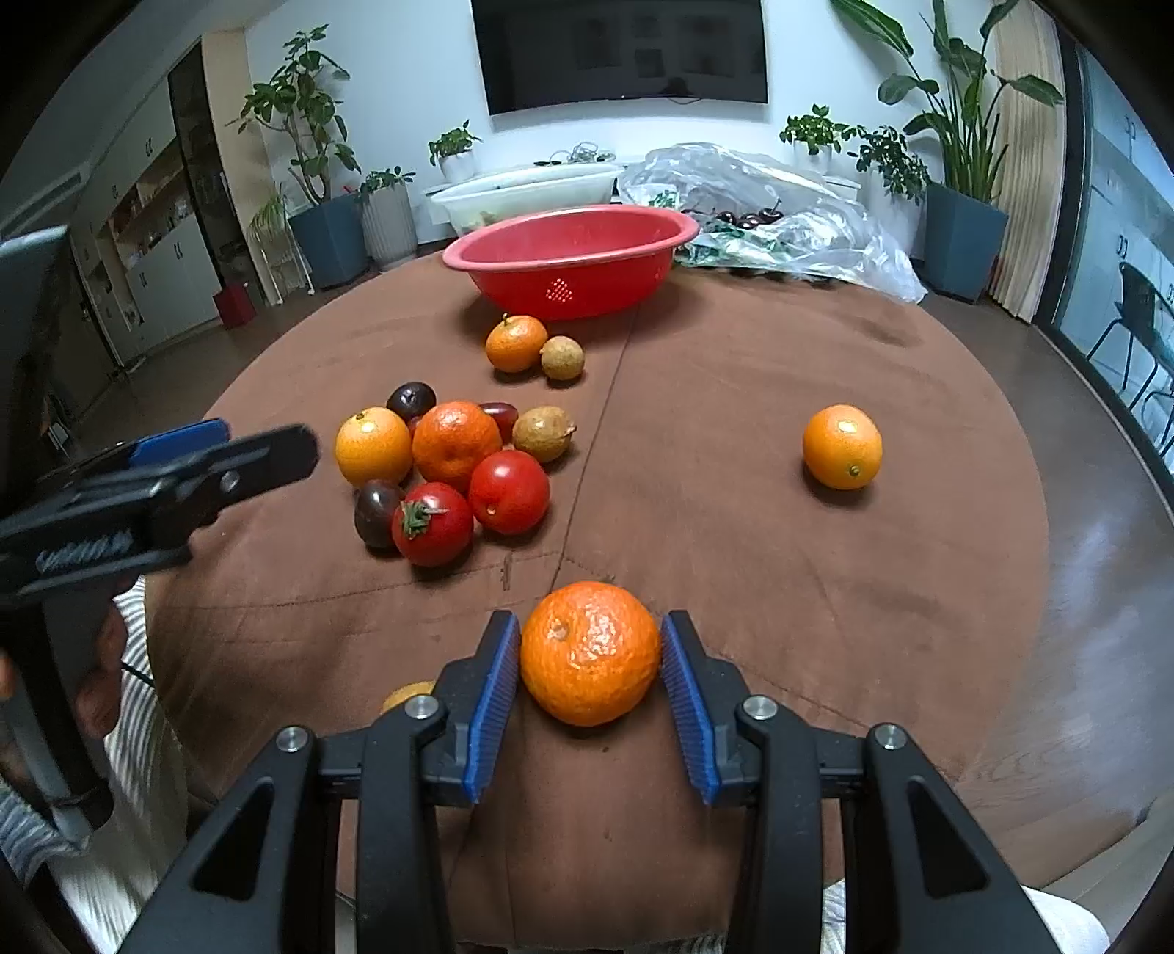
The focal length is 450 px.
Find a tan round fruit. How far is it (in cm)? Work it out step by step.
Position in the image: (544, 432)
Endpoints: (519, 417), (568, 446)
Span in pixels = √((568 - 519)² + (446 - 417)²) = 57 px
True span ≈ 2.6 cm
Depth = focal length · true span / span in pixels = 450 · 2.6 / 57 = 20.5 cm
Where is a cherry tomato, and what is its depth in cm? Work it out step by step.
Position in the image: (511, 485)
Endpoints: (509, 450), (509, 534)
Span in pixels = 534 - 450 = 84 px
True span ≈ 3.2 cm
Depth = focal length · true span / span in pixels = 450 · 3.2 / 84 = 17.1 cm
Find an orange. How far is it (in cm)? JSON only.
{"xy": [588, 660], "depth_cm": 10.8}
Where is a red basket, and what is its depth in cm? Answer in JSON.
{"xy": [596, 260], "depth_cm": 23.5}
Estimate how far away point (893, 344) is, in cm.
26.5
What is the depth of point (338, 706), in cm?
13.2
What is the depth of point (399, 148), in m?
1.73
